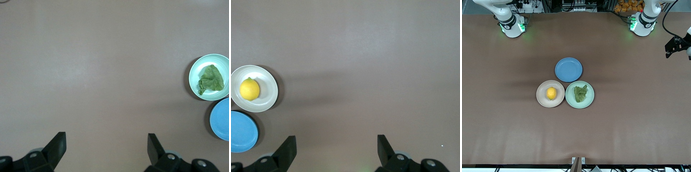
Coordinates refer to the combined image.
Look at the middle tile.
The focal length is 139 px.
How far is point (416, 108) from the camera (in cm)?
61.4
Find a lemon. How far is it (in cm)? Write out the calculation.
Location: (250, 89)
Opposite edges: (242, 82), (257, 97)
Span in the image = √((257 − 242)² + (97 − 82)²) = 21 px
Real span ≈ 7.8 cm
Distance = focal length × real span ÷ span in the image = 139 × 7.8 ÷ 21 = 51.6 cm
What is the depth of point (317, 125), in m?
0.625
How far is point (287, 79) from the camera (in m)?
0.579
